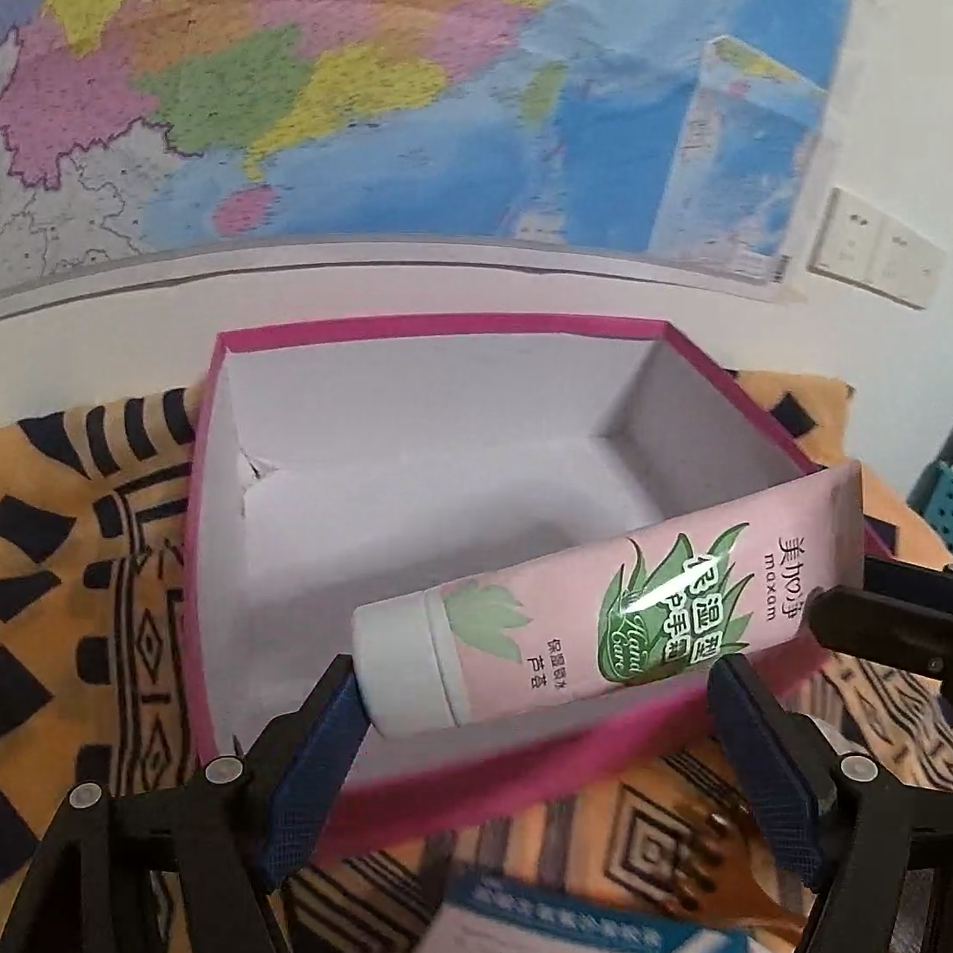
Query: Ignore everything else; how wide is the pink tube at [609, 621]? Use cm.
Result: Maybe 3.4 cm.
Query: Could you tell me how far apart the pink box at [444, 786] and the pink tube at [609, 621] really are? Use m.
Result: ~0.065 m
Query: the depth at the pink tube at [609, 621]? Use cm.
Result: About 11.5 cm.
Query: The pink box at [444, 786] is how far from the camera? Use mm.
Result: It's about 129 mm away.
